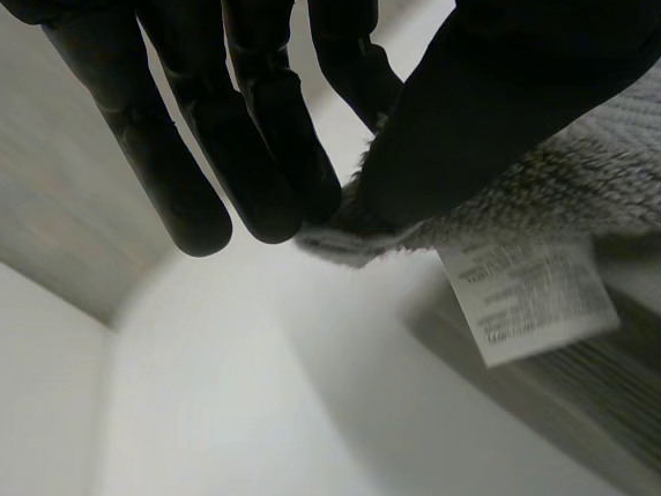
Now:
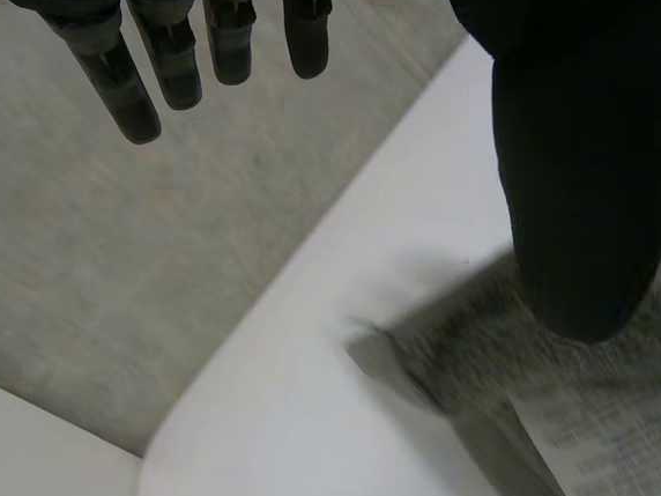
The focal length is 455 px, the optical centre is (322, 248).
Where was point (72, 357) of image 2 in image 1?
[48, 227]
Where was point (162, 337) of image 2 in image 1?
[135, 217]
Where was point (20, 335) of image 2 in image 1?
out of view
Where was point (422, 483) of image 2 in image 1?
[370, 304]
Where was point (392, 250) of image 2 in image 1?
[359, 149]
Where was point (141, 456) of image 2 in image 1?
[110, 323]
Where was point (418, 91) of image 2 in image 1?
[396, 15]
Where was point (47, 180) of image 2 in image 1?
[31, 49]
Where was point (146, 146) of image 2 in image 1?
hidden
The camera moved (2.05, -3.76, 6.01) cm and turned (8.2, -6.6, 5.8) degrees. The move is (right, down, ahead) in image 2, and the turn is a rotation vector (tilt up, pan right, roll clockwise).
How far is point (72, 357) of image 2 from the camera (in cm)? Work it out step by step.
Same point in image 1: (48, 227)
Lens distortion: small
With the camera's turn undone = (48, 227) rotated by (-8.2, 6.6, -5.8) degrees = (116, 315)
Parallax in x = 116 − 72 = 44 px
Pixels from centre = 116 − 322 = -206 px
Depth = (focal length × move right − pixels from centre × move ahead) ÷ parallax = (455 × 2.05 − (-206) × 6.01) ÷ 44 = (932.75 − (-1238.06)) ÷ 44 = 2170.81 ÷ 44 = 49.3 cm
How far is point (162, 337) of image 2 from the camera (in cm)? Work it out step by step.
Same point in image 1: (135, 217)
Lens distortion: small
With the camera's turn undone = (135, 217) rotated by (-8.2, 6.6, -5.8) degrees = (194, 298)
Parallax in y = 298 − 337 = -39 px
Pixels from centre = 298 − 248 = 50 px
Depth = (focal length × move down − pixels from centre × move ahead) ÷ parallax = (455 × (-3.76) − 50 × 6.01) ÷ (-39) = (-1710.8 − 300.5) ÷ (-39) = -2011.3 ÷ (-39) = 51.6 cm
